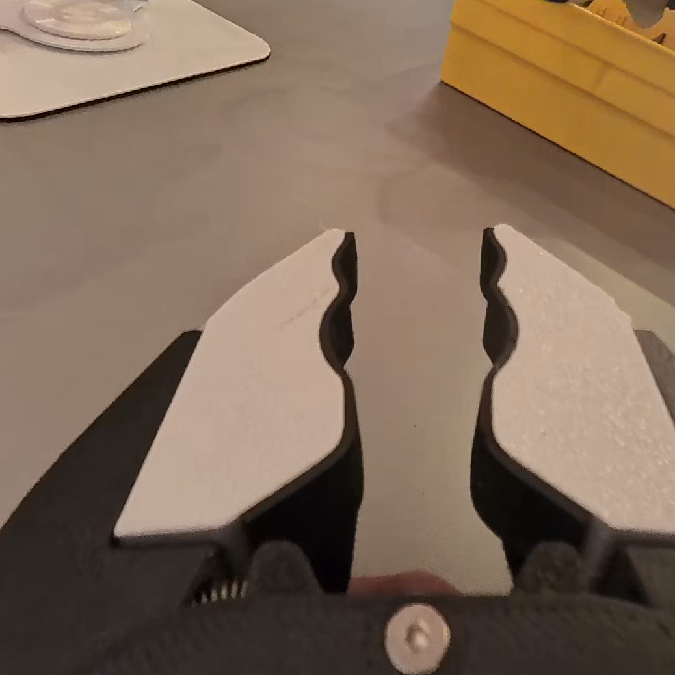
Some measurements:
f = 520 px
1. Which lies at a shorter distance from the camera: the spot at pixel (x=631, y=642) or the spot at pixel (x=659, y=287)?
the spot at pixel (x=631, y=642)
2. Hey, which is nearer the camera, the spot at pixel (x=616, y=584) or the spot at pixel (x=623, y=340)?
the spot at pixel (x=616, y=584)
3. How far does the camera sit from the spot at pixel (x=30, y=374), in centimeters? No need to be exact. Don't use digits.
twenty-one centimetres
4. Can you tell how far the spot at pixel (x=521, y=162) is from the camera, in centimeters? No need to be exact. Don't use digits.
thirty-seven centimetres
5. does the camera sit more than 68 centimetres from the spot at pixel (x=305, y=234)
no
